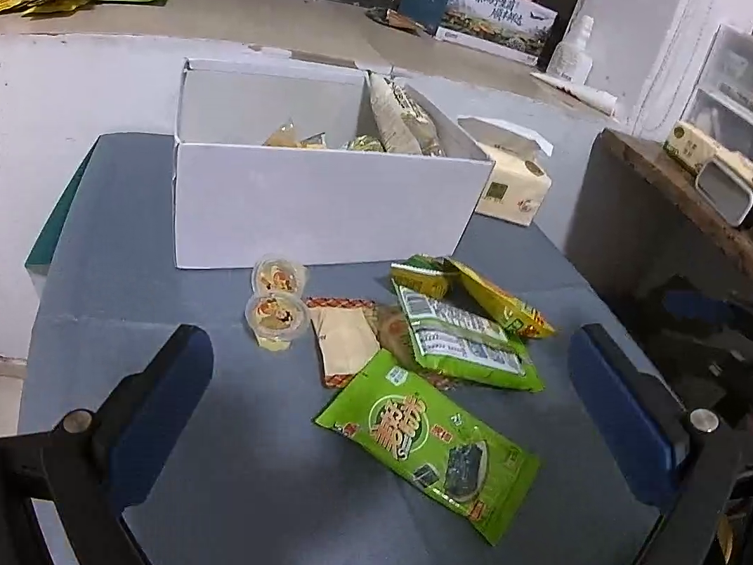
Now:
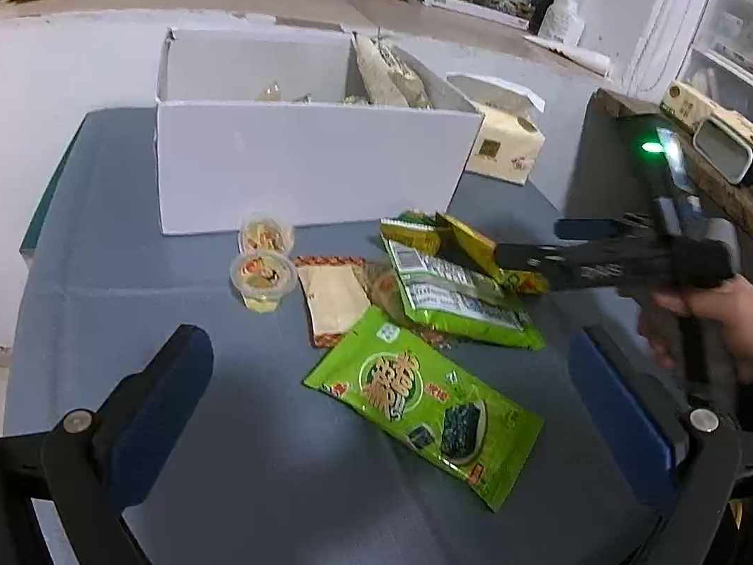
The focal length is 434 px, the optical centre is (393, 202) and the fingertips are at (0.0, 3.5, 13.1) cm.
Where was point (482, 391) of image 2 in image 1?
[485, 433]
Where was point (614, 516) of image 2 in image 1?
[605, 551]
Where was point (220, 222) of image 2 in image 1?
[234, 259]
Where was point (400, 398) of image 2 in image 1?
[407, 438]
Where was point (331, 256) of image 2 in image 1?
[342, 298]
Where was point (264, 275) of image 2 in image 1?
[278, 316]
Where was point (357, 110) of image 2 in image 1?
[371, 157]
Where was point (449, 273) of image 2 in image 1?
[456, 319]
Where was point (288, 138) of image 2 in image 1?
[304, 182]
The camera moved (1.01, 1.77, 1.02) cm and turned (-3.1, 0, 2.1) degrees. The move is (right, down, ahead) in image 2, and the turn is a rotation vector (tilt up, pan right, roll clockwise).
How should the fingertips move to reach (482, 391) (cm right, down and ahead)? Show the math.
Same point in image 1: (485, 433)
Lens distortion: too large to triangulate
Estimated depth ≈ 26.8 cm
Right of the camera ≈ 6.0 cm
Down from the camera ≈ 12.7 cm
From the fingertips = (right, down, depth) − fingertips = (6.0, 12.7, 26.8) − (0.0, 3.5, 13.1) = (6.0, 9.2, 13.7) cm
Would the fingertips close on that exact spot? no
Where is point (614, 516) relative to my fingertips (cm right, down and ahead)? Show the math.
Same point in image 1: (605, 551)
Lens distortion: too large to triangulate
Estimated depth ≈ 21.6 cm
Right of the camera ≈ 15.6 cm
Down from the camera ≈ 22.1 cm
From the fingertips = (right, down, depth) − fingertips = (15.6, 22.1, 21.6) − (0.0, 3.5, 13.1) = (15.6, 18.6, 8.5) cm
Would the fingertips close on that exact spot? no
